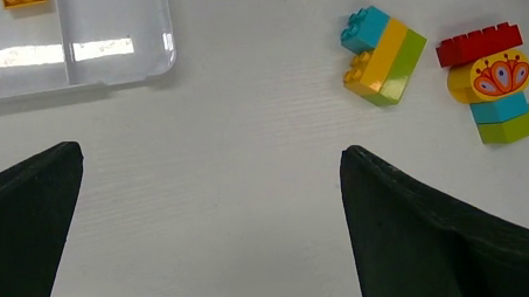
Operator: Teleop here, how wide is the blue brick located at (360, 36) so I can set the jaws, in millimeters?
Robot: About 31 mm.
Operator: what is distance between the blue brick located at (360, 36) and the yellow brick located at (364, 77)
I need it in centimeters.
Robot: About 3 cm.
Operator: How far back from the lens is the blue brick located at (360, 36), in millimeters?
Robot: About 372 mm.
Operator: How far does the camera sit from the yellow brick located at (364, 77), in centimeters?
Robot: About 37 cm.
